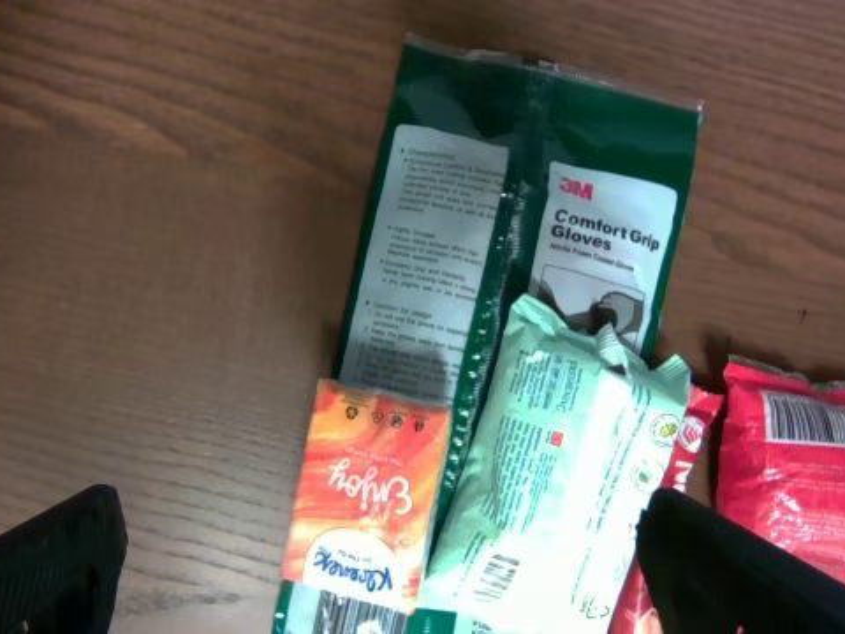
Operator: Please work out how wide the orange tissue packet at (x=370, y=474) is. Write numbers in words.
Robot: five centimetres
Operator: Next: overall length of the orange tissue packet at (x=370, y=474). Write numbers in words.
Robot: seven centimetres
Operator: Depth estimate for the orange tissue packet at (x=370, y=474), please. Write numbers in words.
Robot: twenty centimetres
